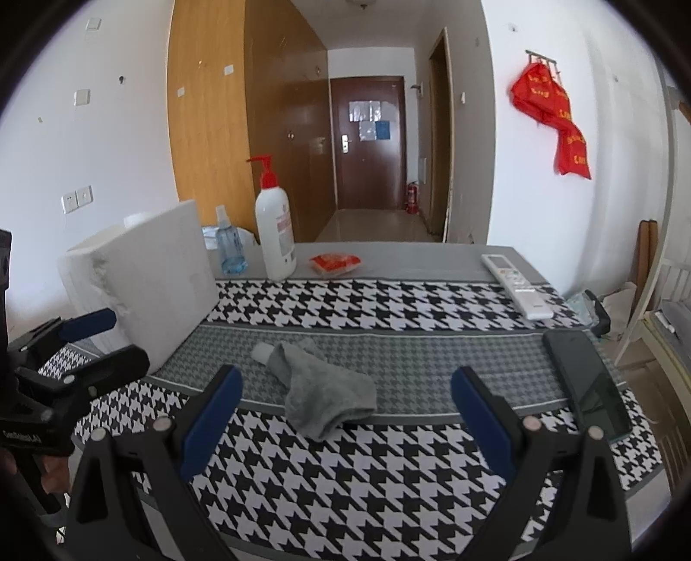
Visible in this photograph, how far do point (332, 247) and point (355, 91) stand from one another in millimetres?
3632

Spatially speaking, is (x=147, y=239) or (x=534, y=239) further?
(x=534, y=239)

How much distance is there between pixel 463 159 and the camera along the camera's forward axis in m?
1.48

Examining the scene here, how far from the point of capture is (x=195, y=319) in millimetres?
318

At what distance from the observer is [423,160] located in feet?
9.60

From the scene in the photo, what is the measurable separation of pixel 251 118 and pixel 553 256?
1.92 meters

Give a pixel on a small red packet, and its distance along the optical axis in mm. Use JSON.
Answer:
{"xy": [335, 263], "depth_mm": 412}

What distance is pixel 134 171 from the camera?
1.00m

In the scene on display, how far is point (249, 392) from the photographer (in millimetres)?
233

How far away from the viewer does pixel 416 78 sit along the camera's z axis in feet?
8.51

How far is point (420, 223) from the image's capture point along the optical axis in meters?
3.16

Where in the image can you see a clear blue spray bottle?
(229, 248)

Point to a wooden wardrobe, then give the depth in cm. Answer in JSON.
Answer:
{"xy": [216, 121], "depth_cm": 114.9}

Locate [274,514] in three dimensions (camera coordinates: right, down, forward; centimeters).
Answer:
(-5.1, 15.4, 13.2)

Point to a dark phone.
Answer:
(587,384)

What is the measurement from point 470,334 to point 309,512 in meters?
0.25

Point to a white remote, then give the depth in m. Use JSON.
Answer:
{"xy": [516, 285], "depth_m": 0.334}

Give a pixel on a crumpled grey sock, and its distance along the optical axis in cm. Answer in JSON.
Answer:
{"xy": [324, 395], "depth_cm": 19.5}

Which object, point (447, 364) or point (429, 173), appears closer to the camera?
point (447, 364)

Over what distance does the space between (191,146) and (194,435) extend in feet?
5.76

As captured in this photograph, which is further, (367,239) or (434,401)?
(367,239)

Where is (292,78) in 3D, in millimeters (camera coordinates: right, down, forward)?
(-452, -1799, 1632)

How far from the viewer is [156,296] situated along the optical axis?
246 mm
